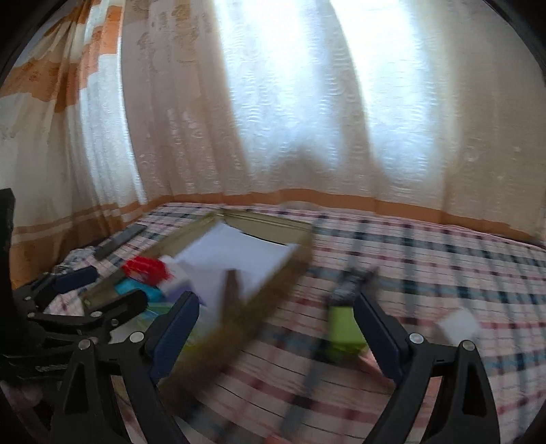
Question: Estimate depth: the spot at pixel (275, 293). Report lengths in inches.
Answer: Approximately 8.2in.

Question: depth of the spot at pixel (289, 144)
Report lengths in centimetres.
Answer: I'd say 41.7cm.

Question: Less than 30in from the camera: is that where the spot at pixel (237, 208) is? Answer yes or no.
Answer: yes

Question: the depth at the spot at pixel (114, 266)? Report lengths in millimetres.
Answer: Around 327mm.

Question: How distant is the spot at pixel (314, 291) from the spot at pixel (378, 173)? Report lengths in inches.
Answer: approx 10.1in

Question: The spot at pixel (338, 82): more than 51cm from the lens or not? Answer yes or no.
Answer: no

